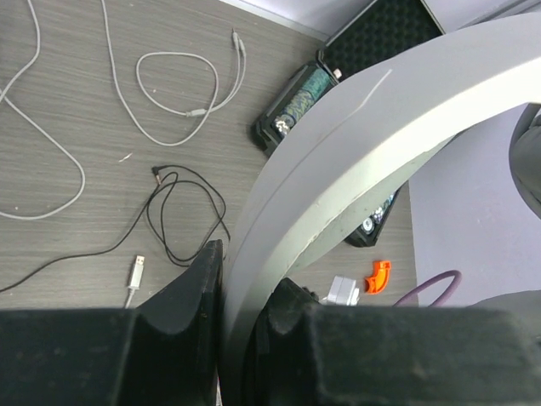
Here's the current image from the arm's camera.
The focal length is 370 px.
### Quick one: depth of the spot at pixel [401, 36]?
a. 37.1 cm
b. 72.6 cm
b

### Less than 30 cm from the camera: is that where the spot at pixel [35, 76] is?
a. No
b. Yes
a

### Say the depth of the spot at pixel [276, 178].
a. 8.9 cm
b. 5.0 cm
a

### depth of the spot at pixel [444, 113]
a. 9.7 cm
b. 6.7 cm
b

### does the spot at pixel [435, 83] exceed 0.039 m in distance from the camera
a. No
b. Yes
b

